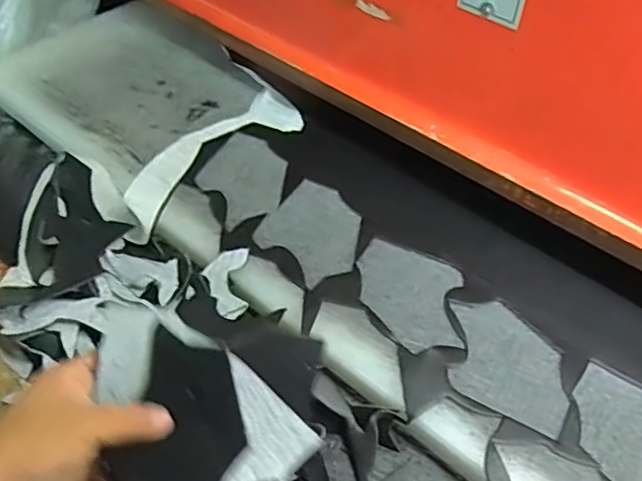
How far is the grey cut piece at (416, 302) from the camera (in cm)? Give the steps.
Endpoints: (410, 249), (410, 349)
True span ≈ 9.7 cm
Span in pixels = 349 − 249 = 100 px
Focal length ≈ 580 px
Depth = focal length × true span ÷ span in pixels = 580 × 9.7 ÷ 100 = 56.3 cm
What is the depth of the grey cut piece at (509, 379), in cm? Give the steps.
Endpoints: (452, 302), (556, 439)
True span ≈ 15.5 cm
Span in pixels = √((556 − 452)² + (439 − 302)²) = 172 px
Depth = focal length × true span ÷ span in pixels = 580 × 15.5 ÷ 172 = 52.3 cm
